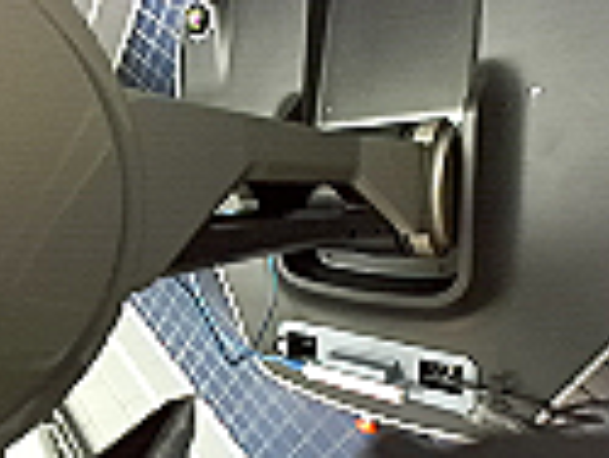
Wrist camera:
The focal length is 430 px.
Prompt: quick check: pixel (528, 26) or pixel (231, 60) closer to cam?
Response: pixel (528, 26)

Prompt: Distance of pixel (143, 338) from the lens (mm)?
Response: 1186mm

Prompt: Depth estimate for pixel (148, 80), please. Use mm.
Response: 1044mm

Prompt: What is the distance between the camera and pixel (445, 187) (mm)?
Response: 369mm

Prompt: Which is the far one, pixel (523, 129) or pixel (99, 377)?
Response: pixel (99, 377)

